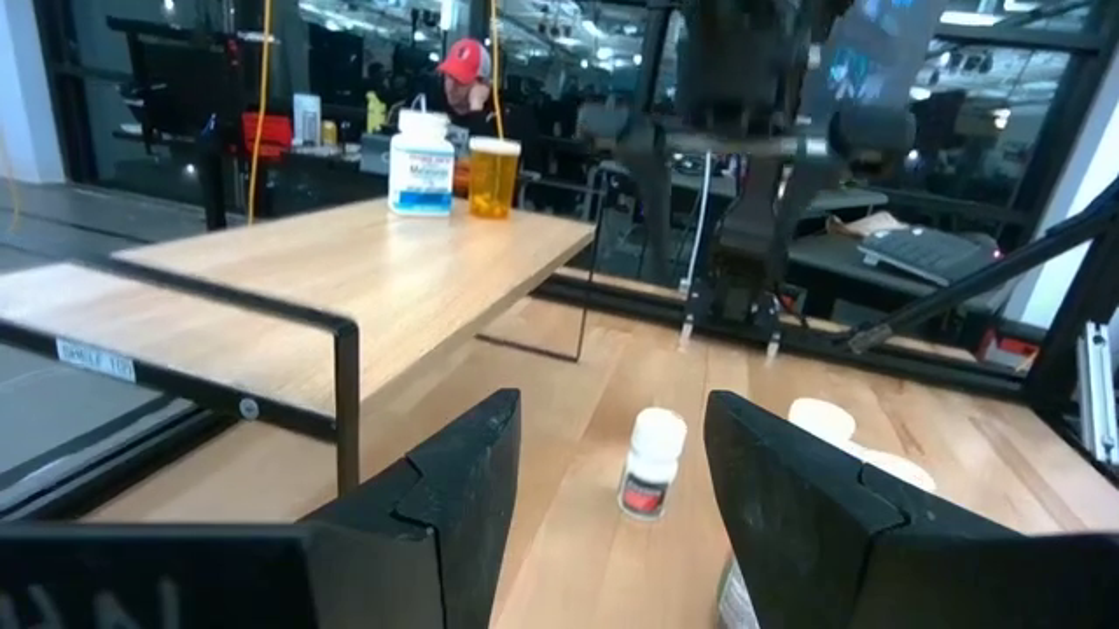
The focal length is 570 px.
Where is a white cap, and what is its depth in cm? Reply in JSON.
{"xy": [658, 428], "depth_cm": 36.4}
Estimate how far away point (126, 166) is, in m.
3.481
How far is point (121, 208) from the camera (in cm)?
329.7
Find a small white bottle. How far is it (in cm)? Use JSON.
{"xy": [422, 151], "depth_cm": 47.3}
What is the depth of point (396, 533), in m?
0.057
